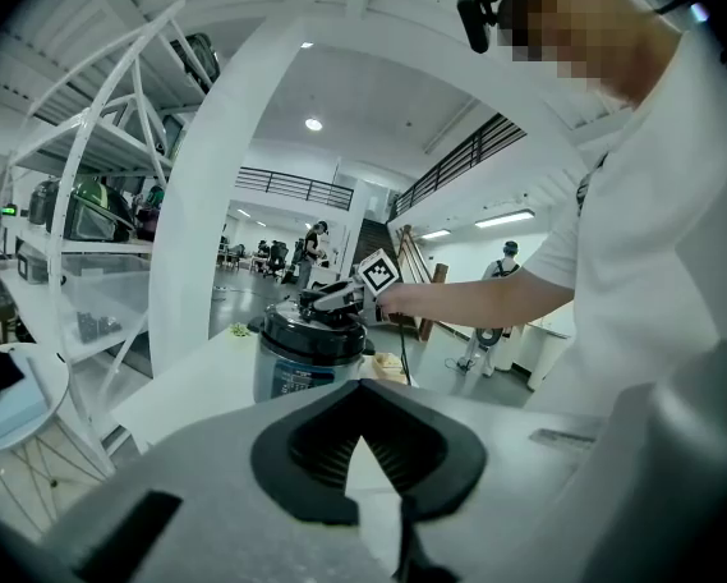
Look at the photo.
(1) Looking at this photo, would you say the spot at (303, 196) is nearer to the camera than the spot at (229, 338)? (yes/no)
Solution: no
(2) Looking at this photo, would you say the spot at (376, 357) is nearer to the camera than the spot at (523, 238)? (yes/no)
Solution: yes
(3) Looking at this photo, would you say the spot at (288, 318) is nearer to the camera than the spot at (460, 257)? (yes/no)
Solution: yes
